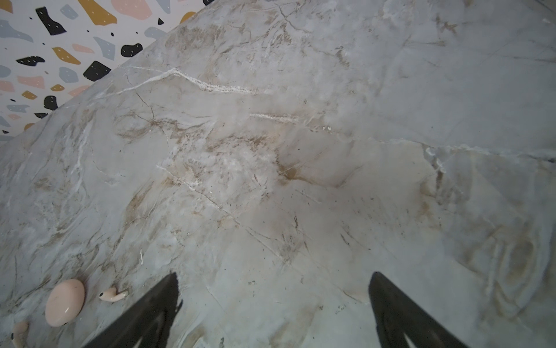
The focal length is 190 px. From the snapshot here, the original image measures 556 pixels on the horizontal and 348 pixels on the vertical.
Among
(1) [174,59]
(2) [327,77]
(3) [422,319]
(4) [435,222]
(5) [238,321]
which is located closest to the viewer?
(3) [422,319]

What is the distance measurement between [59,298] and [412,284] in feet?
1.316

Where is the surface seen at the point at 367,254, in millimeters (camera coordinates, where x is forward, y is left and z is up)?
(172, -82, -68)

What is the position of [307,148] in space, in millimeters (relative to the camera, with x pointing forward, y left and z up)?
(220, -39, 25)

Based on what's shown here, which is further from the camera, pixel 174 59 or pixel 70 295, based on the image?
pixel 174 59

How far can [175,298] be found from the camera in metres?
0.094

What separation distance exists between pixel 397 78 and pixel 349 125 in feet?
0.228

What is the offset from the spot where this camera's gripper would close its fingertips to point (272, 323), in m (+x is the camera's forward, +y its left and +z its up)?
(0.085, 0.000, -0.080)

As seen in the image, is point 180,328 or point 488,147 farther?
point 180,328

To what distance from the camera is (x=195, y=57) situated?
1.126 ft

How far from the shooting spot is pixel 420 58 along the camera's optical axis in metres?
0.209

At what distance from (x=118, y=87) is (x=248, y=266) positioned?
435mm

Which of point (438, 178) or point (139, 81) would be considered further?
point (139, 81)

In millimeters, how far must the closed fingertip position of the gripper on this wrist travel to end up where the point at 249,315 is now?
125

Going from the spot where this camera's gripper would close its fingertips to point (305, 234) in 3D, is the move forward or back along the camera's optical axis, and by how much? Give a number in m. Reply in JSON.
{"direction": "forward", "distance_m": 0.099}

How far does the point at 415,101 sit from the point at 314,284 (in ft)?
0.640

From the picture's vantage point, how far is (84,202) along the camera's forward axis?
12.70 inches

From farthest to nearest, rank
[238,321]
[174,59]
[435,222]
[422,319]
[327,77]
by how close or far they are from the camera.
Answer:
[174,59] → [327,77] → [238,321] → [435,222] → [422,319]

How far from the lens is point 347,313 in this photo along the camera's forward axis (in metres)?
0.164

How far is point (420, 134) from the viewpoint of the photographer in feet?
0.613

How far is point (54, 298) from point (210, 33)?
43.4 centimetres

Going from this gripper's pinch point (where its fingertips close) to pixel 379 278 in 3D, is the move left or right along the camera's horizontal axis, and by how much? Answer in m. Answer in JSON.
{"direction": "right", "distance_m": 0.048}

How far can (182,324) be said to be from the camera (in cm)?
20.7

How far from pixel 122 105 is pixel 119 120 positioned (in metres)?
0.033

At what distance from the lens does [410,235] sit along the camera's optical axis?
0.166 m

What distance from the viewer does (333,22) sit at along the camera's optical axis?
0.264m

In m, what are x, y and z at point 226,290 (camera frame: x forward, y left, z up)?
(0.202, 0.049, -0.115)
